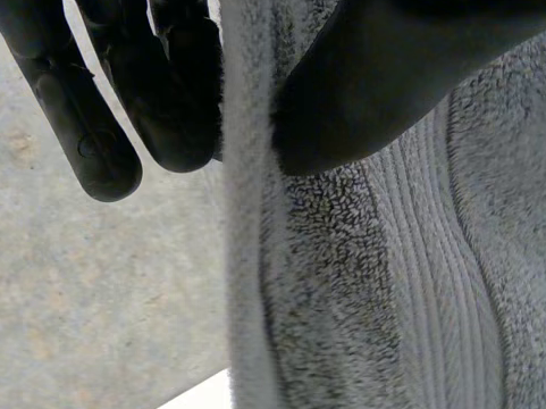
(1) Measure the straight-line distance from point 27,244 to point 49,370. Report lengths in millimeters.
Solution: 166 mm
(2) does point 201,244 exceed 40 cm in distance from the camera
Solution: yes
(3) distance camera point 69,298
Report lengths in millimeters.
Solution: 581 mm
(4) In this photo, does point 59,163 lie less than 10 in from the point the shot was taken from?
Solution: no
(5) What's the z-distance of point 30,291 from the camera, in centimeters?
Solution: 55.8 cm
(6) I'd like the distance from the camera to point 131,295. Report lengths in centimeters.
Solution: 62.2 cm
